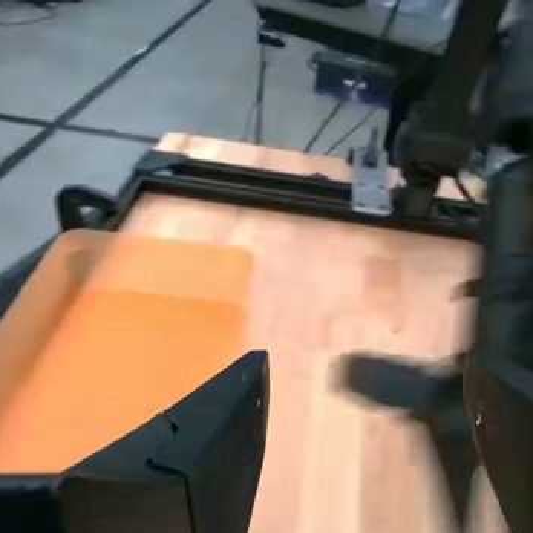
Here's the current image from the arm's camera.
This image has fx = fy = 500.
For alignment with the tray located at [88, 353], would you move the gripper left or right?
Left.

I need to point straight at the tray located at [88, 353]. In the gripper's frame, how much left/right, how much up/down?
Left by 221 millimeters, down by 159 millimeters.

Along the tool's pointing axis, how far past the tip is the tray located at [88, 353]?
302 millimeters.

